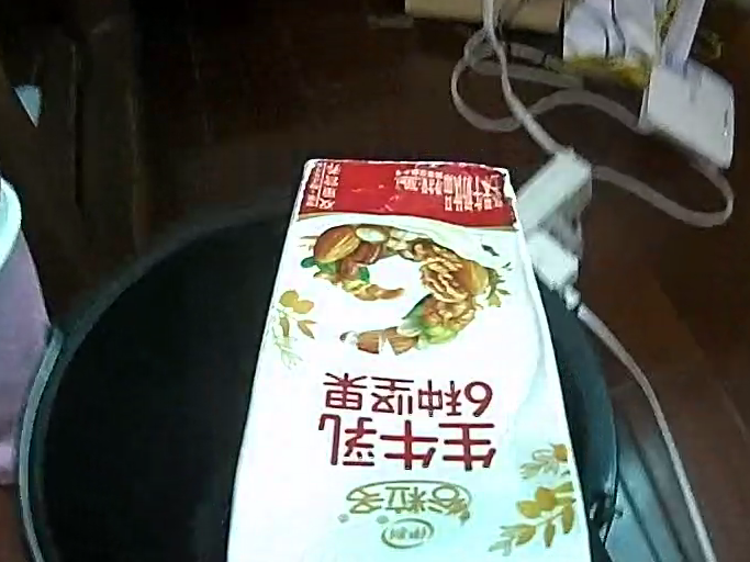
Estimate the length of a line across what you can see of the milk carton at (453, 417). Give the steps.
Physical size ~ 4.9 cm
Edge pixels: (247, 410), (567, 421)
Size in the image = sqrt((567 - 247)**2 + (421 - 410)**2) = 320 px
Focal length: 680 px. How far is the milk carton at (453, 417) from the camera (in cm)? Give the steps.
Depth = focal length * physical size / size in the image = 680 * 4.9 / 320 = 10.4 cm
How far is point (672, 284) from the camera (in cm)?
59.2
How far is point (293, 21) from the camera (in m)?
0.81
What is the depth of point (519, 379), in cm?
10.9
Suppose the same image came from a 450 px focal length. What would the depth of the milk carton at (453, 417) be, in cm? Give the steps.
Depth = focal length * physical size / size in the image = 450 * 4.9 / 320 = 6.9 cm
